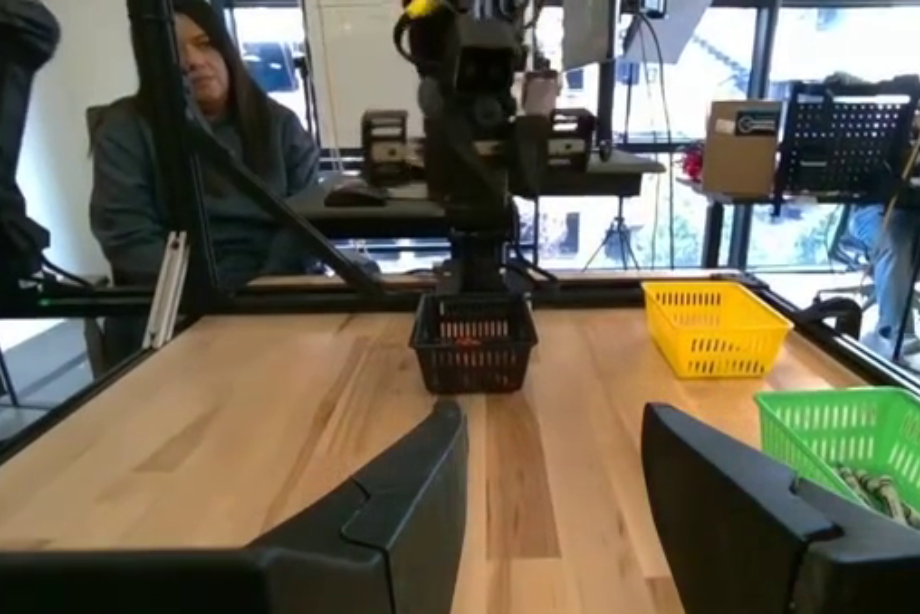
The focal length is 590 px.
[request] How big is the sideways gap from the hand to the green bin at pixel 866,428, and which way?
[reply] right: 9.6 inches
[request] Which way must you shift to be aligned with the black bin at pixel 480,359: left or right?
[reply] left
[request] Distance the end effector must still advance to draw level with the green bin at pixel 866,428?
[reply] 10.6 inches
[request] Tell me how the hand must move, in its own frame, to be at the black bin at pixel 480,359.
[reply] left: 1.4 inches, then down: 6.1 inches, then forward: 15.0 inches
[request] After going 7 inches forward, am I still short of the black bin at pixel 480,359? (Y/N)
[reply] Y
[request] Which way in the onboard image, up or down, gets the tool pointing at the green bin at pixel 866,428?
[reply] down
